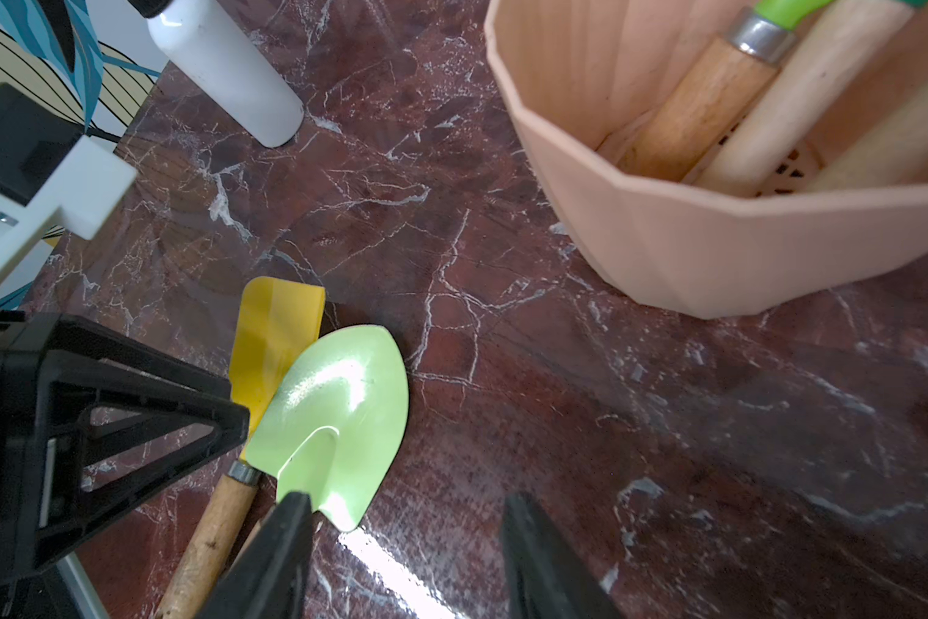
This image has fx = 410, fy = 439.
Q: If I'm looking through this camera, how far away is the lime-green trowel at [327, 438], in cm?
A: About 23 centimetres.
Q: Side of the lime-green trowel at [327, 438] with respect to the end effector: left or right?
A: Left.
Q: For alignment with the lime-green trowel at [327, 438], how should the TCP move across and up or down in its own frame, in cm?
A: 4 centimetres left, 9 centimetres down.
